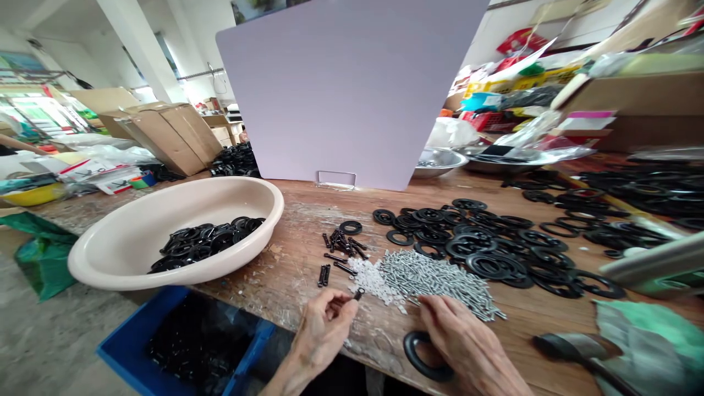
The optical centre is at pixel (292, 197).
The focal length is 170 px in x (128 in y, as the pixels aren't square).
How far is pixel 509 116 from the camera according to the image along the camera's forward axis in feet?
3.588

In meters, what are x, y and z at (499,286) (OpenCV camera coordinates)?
(0.379, 0.216, 0.315)

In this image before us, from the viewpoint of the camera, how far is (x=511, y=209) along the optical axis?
49.6cm

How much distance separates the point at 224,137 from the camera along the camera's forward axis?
67.36 inches

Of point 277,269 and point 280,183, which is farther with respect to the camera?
point 280,183

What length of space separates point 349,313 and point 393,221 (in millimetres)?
332

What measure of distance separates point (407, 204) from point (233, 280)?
0.568m

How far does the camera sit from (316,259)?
391 mm

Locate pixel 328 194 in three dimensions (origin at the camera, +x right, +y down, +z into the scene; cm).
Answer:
(13.1, -1.5, 63.8)

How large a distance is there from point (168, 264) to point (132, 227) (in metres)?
0.179

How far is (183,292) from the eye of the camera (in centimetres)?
89.7

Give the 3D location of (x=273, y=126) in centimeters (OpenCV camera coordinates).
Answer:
(-6.8, -31.7, 57.4)

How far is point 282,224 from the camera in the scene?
0.515 metres

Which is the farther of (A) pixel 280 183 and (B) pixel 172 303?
(B) pixel 172 303

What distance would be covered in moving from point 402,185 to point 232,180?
56.4 centimetres

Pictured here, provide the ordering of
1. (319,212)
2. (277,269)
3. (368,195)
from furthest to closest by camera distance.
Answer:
(368,195) → (319,212) → (277,269)

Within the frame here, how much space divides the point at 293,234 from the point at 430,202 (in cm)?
46.8

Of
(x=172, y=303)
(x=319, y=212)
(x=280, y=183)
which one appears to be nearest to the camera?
(x=319, y=212)

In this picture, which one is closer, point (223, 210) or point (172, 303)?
point (223, 210)

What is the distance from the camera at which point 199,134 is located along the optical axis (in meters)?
0.866

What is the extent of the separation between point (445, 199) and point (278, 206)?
22.63 inches

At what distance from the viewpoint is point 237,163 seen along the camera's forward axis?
934 millimetres

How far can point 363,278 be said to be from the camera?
33.9cm
